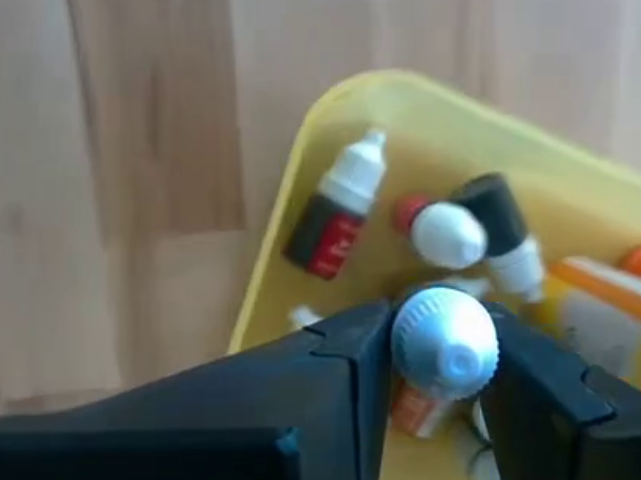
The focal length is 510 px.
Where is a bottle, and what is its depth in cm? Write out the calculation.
Position in the image: (333, 218)
Edges: (306, 270), (376, 131)
Apparent size = √((376 - 306)² + (270 - 131)²) = 156 px
Actual size ≈ 5.0 cm
Distance = focal length × actual size / apparent size = 510 × 5.0 / 156 = 16.3 cm
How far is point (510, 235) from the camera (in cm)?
16.1
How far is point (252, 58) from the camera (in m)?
0.156
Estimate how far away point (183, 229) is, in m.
0.161
